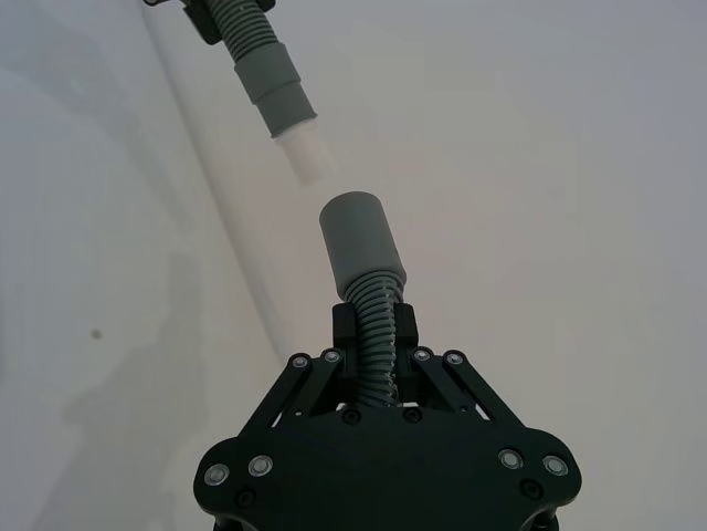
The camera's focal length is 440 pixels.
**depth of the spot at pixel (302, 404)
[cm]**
Approx. 13 centimetres.

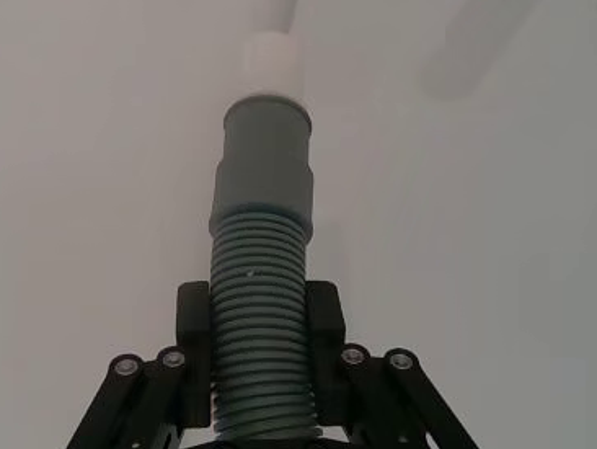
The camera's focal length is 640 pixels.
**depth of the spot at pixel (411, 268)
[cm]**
Approx. 24 centimetres.

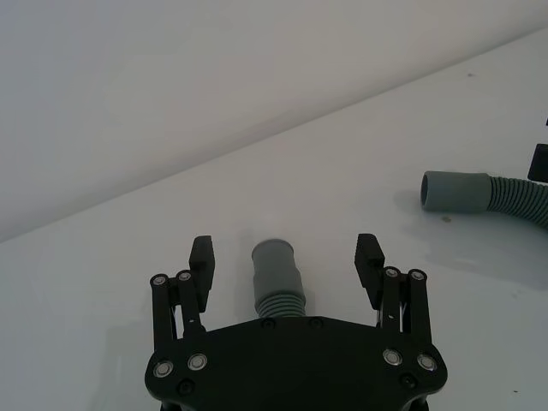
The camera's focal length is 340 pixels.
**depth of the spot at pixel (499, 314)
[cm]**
Approx. 19 centimetres.

